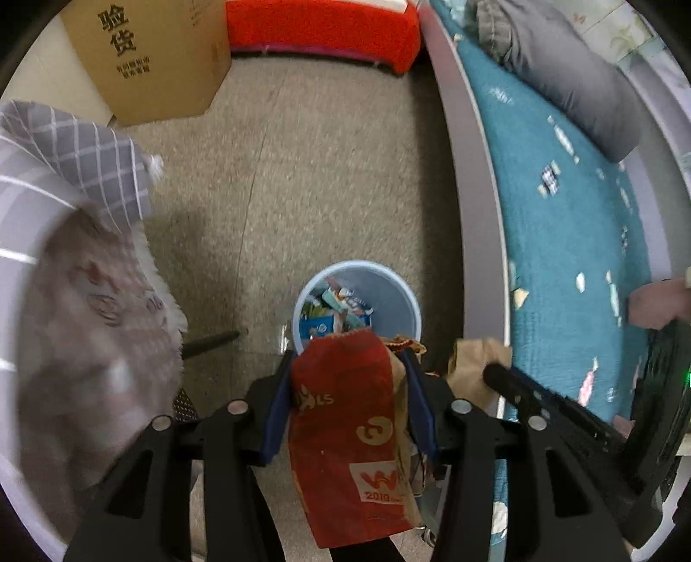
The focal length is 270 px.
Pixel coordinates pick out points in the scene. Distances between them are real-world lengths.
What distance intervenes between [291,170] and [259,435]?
832mm

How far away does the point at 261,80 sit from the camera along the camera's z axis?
0.79 metres

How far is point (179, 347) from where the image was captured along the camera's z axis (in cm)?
27.2

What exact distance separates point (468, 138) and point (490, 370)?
1.864ft

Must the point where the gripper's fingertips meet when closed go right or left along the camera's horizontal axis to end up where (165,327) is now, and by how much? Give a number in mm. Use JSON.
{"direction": "left", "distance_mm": 232}

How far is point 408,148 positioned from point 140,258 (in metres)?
0.91

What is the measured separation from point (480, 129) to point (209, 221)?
2.505 ft

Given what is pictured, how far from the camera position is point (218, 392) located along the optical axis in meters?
0.65

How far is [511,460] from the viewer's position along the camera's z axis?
0.06 metres

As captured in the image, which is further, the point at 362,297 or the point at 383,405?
the point at 362,297

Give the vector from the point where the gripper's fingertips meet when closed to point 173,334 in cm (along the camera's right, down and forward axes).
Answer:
(-21.5, 2.2, 14.3)

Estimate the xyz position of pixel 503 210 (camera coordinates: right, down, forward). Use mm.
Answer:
(289, -145, 415)

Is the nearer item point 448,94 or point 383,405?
point 383,405

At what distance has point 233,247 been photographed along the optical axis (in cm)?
70.8

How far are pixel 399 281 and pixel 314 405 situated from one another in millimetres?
423

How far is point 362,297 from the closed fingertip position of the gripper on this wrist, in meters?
0.59

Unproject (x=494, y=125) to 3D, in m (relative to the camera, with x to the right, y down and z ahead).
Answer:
(0.322, -0.359, 0.435)

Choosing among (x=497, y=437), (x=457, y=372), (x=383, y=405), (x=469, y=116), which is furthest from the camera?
(x=469, y=116)

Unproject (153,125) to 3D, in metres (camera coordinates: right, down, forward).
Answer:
(-0.771, -0.649, 0.685)

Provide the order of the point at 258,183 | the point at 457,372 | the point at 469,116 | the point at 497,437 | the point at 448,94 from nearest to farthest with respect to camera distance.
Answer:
the point at 497,437, the point at 457,372, the point at 469,116, the point at 448,94, the point at 258,183

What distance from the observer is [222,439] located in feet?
0.20

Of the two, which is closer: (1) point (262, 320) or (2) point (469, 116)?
(2) point (469, 116)

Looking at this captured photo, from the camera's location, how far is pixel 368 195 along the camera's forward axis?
0.81m

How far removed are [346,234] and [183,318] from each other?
1.845 feet

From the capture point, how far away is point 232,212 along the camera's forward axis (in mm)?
719

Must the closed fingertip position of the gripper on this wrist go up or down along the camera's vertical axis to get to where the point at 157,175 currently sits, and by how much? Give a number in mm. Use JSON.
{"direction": "up", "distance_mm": 204}

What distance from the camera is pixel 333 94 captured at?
0.84 m
